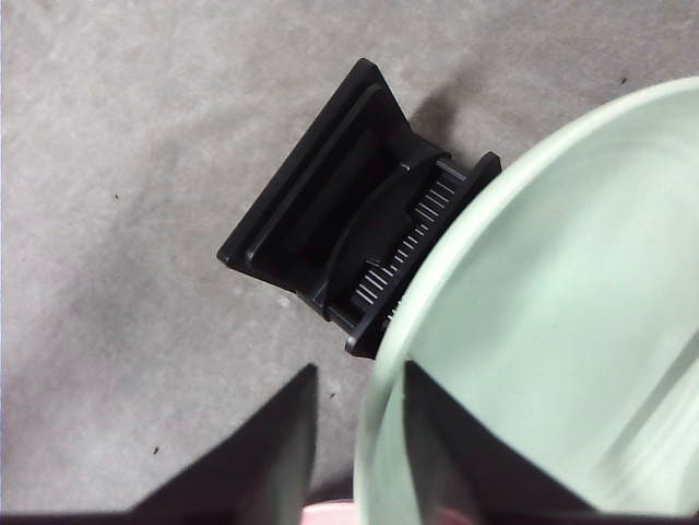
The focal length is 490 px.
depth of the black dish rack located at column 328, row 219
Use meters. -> 0.251 meters
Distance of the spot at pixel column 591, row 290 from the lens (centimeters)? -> 16.6 centimeters
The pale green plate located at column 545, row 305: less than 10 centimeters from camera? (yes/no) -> no
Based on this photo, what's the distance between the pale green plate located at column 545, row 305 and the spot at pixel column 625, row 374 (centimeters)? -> 6.1 centimeters
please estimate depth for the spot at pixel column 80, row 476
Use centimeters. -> 32.2 centimeters
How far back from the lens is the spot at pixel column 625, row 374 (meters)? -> 0.190 meters
